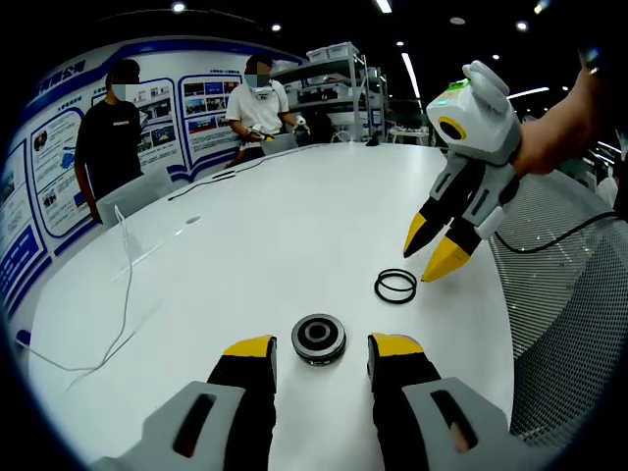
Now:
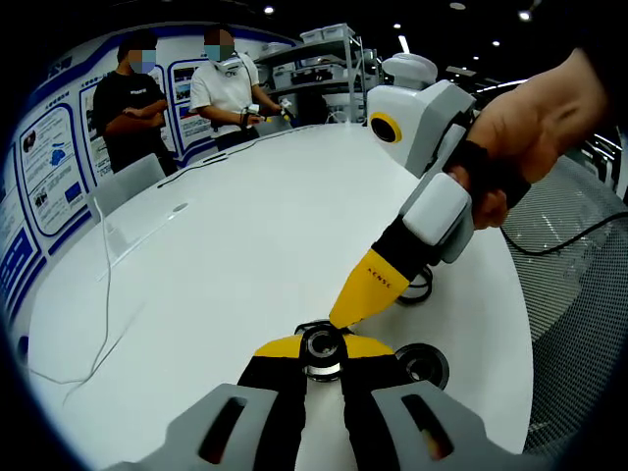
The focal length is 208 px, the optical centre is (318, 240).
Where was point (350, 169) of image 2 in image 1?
[351, 189]
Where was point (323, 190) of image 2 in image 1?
[325, 209]
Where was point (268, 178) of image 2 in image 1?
[275, 196]
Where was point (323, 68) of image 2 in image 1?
[328, 87]
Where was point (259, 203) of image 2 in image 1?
[267, 219]
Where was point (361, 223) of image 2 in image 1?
[357, 238]
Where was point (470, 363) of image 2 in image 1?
[449, 356]
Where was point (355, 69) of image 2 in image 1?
[360, 87]
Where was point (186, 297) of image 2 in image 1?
[201, 298]
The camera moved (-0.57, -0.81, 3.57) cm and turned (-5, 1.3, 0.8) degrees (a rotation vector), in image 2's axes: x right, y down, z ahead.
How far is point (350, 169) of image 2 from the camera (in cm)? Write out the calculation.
Match in image 1: (351, 189)
Lens distortion: small
With the camera's turn undone = (351, 189) rotated by (5, -1.3, -0.8) degrees = (346, 169)
Parallax in x = 346 - 350 = -4 px, too small to triangulate
Depth by eye ≈ 44.5 cm
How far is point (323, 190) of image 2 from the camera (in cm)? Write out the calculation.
Match in image 1: (325, 209)
Lens distortion: small
With the camera's turn undone = (325, 209) rotated by (5, -1.3, -0.8) degrees = (320, 190)
Parallax in x = 320 - 323 = -3 px, too small to triangulate
Depth by eye ≈ 35.8 cm
